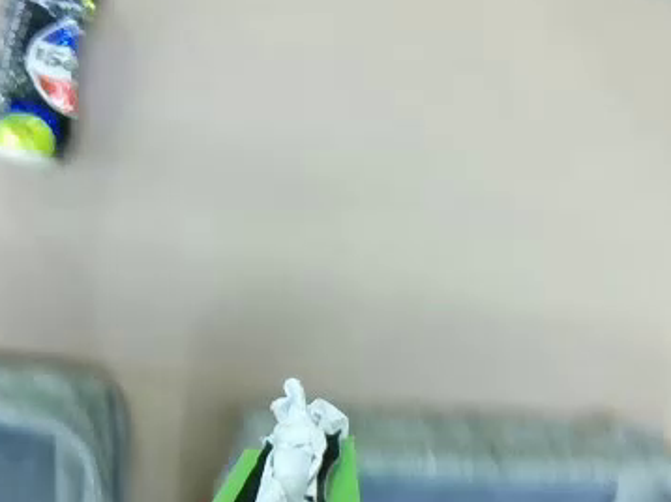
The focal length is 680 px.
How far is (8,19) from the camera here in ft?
0.98

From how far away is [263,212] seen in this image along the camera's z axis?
0.36 m

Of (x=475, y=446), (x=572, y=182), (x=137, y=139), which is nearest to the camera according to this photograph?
(x=475, y=446)

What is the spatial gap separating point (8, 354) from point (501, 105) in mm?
311

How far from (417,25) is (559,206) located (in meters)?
0.13

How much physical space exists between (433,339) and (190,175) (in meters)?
0.16

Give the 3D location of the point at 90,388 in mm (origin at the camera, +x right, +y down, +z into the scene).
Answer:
(-126, 71, 331)

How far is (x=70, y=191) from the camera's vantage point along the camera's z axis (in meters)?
0.35

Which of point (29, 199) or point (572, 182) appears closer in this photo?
point (29, 199)

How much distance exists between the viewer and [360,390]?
371mm

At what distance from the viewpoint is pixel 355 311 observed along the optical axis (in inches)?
14.54

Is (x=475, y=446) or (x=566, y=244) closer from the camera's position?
(x=475, y=446)

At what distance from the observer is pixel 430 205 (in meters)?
0.37

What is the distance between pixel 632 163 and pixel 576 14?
95 millimetres

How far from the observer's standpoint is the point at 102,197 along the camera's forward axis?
35.0 centimetres

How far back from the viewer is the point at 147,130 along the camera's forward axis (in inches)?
13.86

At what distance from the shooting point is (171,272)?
14.03 inches

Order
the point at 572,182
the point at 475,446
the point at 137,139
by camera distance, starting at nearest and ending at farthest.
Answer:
1. the point at 475,446
2. the point at 137,139
3. the point at 572,182

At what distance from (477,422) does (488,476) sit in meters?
0.07

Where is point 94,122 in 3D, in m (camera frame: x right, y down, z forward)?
(-0.128, -0.071, 0.348)

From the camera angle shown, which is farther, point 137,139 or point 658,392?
point 658,392

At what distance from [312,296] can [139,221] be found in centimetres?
10.1

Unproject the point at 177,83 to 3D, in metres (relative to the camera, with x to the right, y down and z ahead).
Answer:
(-0.083, -0.092, 0.353)
